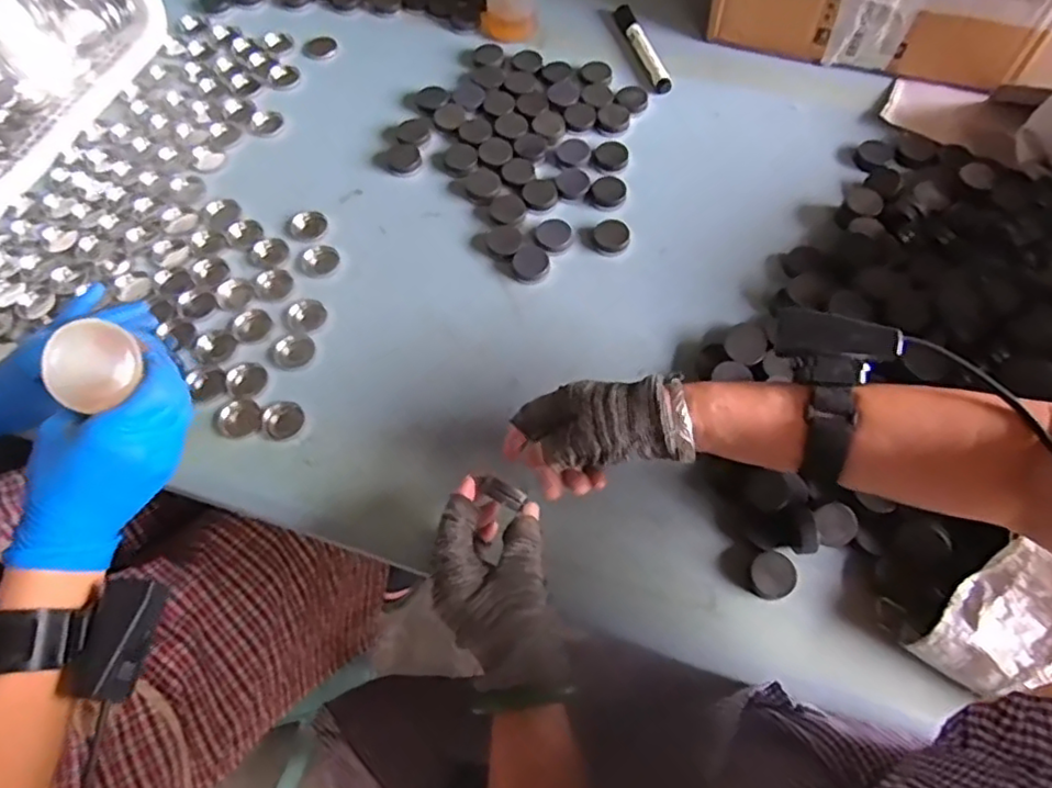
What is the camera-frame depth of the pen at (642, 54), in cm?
72.3
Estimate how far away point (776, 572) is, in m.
0.47
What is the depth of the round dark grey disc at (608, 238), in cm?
61.3
